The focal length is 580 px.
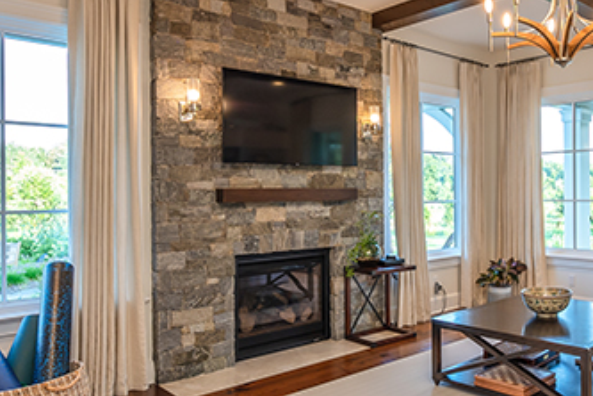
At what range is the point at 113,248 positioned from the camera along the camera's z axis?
3.74 m

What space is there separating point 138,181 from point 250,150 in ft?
2.50

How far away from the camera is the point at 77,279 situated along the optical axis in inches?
145

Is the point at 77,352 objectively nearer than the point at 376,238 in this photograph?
Yes

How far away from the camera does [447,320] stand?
3.33 metres

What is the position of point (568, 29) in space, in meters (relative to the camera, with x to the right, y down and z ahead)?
(1.27, -0.79, 2.47)

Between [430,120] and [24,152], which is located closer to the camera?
[24,152]

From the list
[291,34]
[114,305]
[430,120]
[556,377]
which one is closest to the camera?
[556,377]

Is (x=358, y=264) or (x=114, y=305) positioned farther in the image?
(x=358, y=264)

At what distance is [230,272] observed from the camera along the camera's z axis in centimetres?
419

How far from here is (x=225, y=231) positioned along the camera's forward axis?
13.7 ft

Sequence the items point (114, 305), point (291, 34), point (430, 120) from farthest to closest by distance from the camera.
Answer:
point (430, 120), point (291, 34), point (114, 305)

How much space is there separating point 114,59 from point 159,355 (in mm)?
1826

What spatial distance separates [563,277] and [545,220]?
0.60m

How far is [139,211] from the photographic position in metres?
3.88

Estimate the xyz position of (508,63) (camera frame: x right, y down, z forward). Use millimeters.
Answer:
(2200, -1407, 5648)

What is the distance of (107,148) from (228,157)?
756mm

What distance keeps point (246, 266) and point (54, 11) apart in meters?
1.94

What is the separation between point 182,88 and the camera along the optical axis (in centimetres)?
402

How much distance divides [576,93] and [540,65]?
18.8 inches

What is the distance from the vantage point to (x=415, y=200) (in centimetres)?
514

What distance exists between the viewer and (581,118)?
516 cm

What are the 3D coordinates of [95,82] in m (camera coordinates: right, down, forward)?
(-1.09, -0.66, 3.71)
